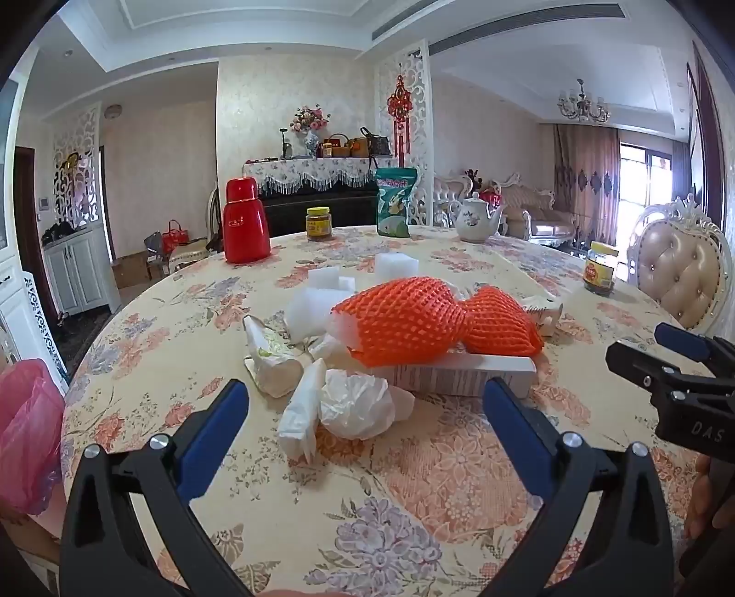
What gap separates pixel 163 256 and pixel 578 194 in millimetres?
7019

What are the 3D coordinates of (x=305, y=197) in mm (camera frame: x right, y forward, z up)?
(-564, 2453, 971)

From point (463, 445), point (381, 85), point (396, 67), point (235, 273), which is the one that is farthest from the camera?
point (381, 85)

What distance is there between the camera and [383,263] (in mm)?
472

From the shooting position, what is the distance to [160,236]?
3.104m

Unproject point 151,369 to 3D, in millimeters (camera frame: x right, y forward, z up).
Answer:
(-283, 287, -88)

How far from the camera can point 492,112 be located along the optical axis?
3526mm

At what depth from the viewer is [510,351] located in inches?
10.80

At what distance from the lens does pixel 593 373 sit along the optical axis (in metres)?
0.259

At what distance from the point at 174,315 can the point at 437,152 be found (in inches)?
149.77

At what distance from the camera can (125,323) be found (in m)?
0.399

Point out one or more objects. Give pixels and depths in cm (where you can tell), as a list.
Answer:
- pink bag [28,436]
- long white carton [465,375]: 24.8 cm
- floral cloth [414,481]: 17.6 cm
- green pouch [394,201]: 90.8 cm
- red thermos [244,222]: 69.1 cm
- white teapot [475,218]: 84.7 cm

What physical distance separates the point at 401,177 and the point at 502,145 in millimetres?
4269

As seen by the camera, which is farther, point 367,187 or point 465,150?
point 465,150

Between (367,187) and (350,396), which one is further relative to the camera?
(367,187)

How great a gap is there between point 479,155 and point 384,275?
4241 millimetres

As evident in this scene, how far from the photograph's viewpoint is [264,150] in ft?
7.924

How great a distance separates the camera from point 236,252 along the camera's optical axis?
708mm
